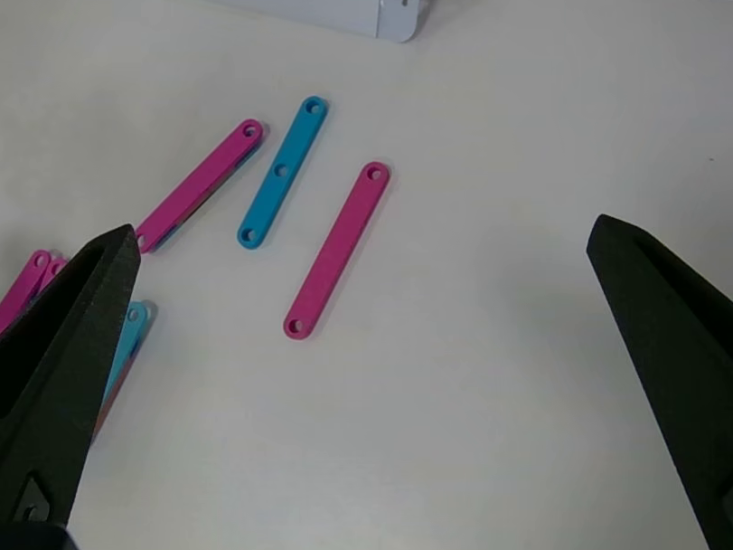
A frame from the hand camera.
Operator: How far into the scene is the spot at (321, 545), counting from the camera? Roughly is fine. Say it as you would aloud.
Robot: thirty-five centimetres
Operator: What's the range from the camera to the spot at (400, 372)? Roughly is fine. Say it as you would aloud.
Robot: thirty-six centimetres
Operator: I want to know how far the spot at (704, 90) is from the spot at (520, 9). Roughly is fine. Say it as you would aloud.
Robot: thirteen centimetres
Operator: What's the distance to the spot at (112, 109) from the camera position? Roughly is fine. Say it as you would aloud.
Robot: forty-seven centimetres
